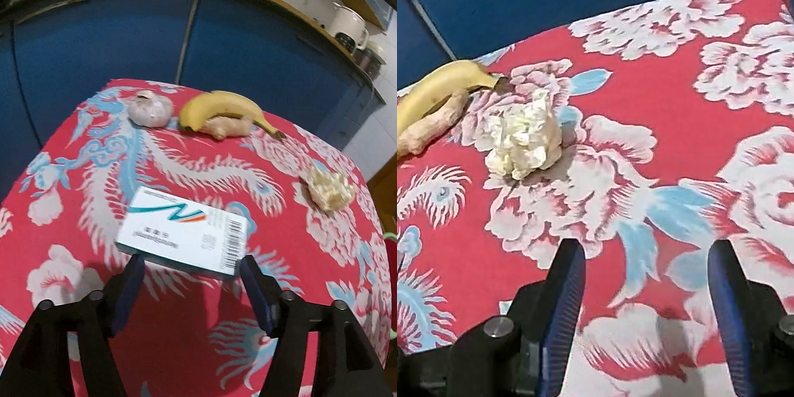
[request] Is the camera closer to the surface at (409, 62) than to the surface at (479, 297)?
[reply] No
[request] Depth reading at the cloth @ (525, 140), in centimetres? Roughly is fine.
[reply] 26 cm
[request] Work out how far the surface at (537, 294) is from the camera's viewpoint. Measure in centimetres. Roughly is fine.
[reply] 10 cm
[request] What's the camera's distance to the surface at (699, 220), in centimetres? Roughly is fine.
[reply] 21 cm
[request] Which is farther away in this picture, the surface at (785, 389) or the surface at (630, 10)?
[reply] The surface at (630, 10)
